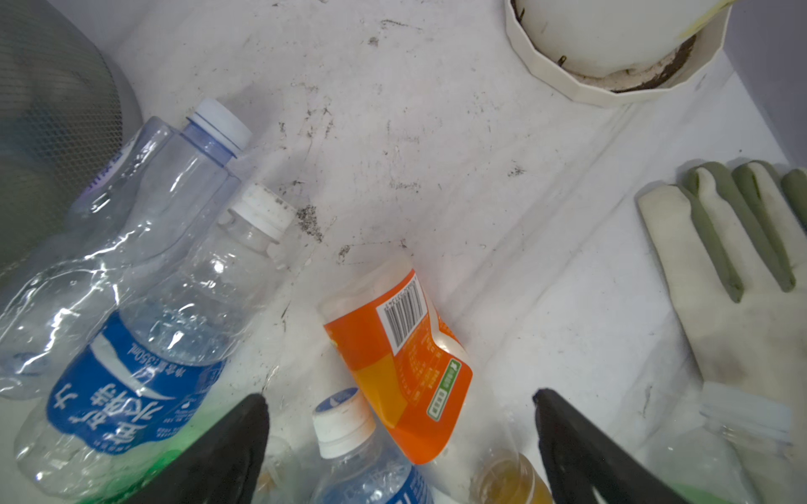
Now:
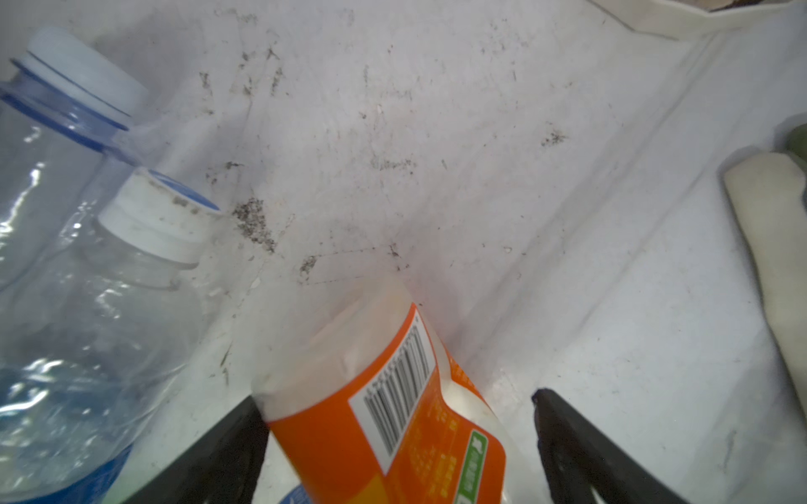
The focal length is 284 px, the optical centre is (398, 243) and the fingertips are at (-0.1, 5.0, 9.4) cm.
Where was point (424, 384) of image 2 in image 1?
[419, 319]
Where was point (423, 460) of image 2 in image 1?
[417, 366]
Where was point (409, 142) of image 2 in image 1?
[416, 171]
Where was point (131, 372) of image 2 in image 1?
[245, 299]
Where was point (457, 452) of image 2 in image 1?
[440, 368]
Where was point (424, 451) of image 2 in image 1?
[418, 362]
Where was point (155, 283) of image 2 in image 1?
[259, 249]
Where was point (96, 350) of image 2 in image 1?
[225, 284]
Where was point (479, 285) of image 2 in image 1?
[462, 270]
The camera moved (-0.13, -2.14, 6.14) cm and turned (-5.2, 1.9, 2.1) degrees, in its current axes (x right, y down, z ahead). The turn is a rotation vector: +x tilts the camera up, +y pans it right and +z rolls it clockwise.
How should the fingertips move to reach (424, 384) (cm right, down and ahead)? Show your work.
Same point in image 1: (419, 319)
Lens distortion: small
With the camera's turn undone = (419, 319) rotated by (5.2, -1.9, -2.1) degrees = (411, 291)
Parallax in y = 291 − 384 = -93 px
Pixels from centre = 291 − 243 = 48 px
Depth = (focal length × move down − pixels from centre × move ahead) / parallax = (284 × (-2.14) − 48 × 6.14) / (-93) = (-607.76 − 294.72) / (-93) = -902.48 / (-93) = 9.7 cm
Right of the camera ≈ 0.9 cm
Down from the camera ≈ 4.5 cm
From the fingertips = (right, down, depth) − fingertips = (0.9, 4.5, 9.7) − (-0.1, 5.0, 9.4) = (1.0, -0.5, 0.3) cm
Between the fingers? yes
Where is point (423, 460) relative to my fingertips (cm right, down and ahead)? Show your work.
Same point in image 1: (417, 366)
Lens distortion: small
With the camera's turn undone = (417, 366) rotated by (5.2, -1.9, -2.1) degrees = (411, 336)
Parallax in y = 336 − 460 = -124 px
Pixels from centre = 336 − 243 = 93 px
Depth = (focal length × move down − pixels from centre × move ahead) / parallax = (284 × (-2.14) − 93 × 6.14) / (-124) = (-607.76 − 571.02) / (-124) = -1178.78 / (-124) = 9.5 cm
Right of the camera ≈ 0.8 cm
Down from the camera ≈ 6.8 cm
From the fingertips = (right, down, depth) − fingertips = (0.8, 6.8, 9.5) − (-0.1, 5.0, 9.4) = (0.9, 1.8, 0.1) cm
Between the fingers? maybe
